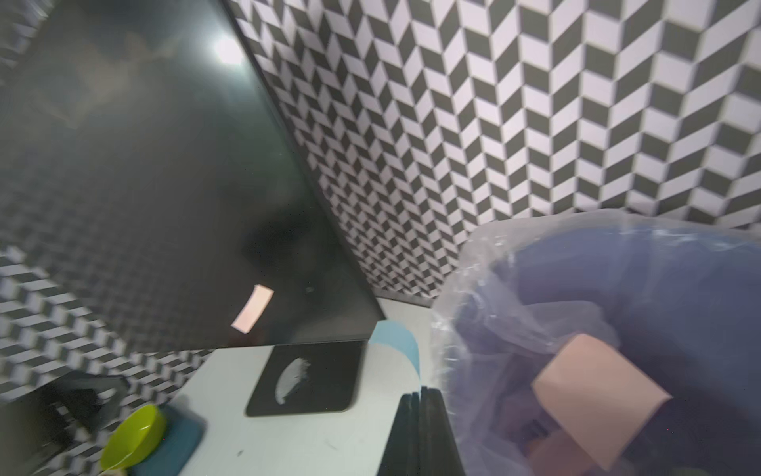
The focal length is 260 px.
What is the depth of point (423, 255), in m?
0.523
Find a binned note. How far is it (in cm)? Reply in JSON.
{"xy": [597, 396], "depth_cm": 21.7}
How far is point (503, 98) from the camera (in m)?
0.284
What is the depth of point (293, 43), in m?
0.335
